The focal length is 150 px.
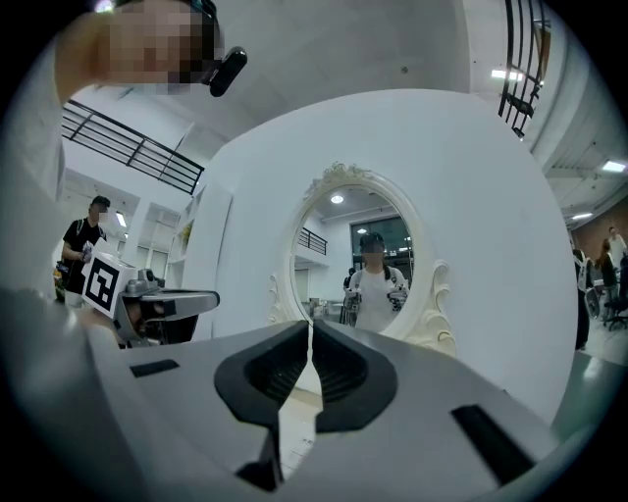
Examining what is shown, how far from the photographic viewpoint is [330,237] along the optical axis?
23.57 inches

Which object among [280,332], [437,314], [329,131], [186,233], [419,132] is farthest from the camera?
[186,233]

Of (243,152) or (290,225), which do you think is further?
(243,152)

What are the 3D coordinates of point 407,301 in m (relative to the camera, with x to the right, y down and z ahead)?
(0.244, 0.142, 0.345)

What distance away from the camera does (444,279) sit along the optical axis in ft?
1.007

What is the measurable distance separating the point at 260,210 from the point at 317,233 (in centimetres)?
44.9

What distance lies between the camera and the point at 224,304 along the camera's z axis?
0.870 metres

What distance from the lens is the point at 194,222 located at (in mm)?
890

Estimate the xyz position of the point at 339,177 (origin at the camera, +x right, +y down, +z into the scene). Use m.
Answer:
(0.091, -0.276, 0.546)

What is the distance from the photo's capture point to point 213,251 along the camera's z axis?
0.996 m

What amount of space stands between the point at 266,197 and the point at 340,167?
1.699 ft

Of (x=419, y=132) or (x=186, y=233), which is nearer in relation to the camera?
(x=419, y=132)

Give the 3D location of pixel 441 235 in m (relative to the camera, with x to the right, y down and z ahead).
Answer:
(0.353, -0.035, 0.344)

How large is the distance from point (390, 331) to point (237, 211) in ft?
3.879

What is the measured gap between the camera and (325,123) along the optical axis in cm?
76.4

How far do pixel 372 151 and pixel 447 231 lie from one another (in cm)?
42.6

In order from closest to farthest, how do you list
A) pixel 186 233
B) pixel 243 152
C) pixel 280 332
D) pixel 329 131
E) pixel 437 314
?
pixel 280 332 < pixel 437 314 < pixel 329 131 < pixel 186 233 < pixel 243 152

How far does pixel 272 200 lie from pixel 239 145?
1.586 metres

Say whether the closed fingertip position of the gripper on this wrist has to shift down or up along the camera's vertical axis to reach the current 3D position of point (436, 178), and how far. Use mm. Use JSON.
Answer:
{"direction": "up", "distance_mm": 282}

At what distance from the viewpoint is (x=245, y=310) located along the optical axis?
73.2cm

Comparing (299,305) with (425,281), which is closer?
(425,281)

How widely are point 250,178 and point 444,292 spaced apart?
4.373 ft

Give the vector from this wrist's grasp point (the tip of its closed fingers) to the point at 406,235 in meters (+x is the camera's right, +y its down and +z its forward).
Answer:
(0.283, -0.091, 0.302)

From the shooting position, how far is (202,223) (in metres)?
0.939

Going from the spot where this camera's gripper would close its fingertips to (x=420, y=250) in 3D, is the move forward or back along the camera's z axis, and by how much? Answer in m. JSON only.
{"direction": "forward", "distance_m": 0.251}

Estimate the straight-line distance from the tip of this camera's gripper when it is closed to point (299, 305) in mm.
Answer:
482

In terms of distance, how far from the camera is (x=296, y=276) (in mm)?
622
